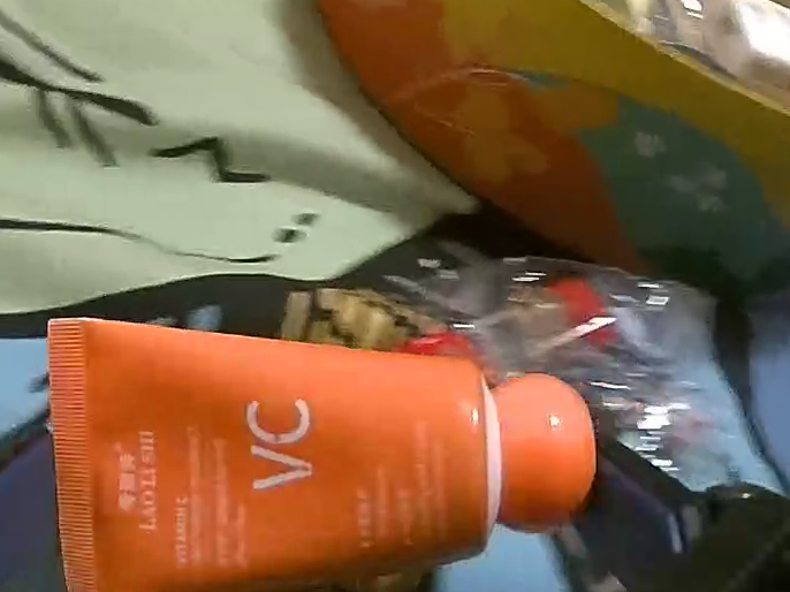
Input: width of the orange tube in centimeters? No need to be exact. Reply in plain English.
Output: The width of the orange tube is 3 centimetres.
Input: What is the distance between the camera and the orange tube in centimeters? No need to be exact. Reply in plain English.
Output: The distance from the camera to the orange tube is 12 centimetres.
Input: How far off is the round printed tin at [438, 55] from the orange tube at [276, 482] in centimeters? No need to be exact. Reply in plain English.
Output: Between the orange tube and the round printed tin, the distance is 17 centimetres.
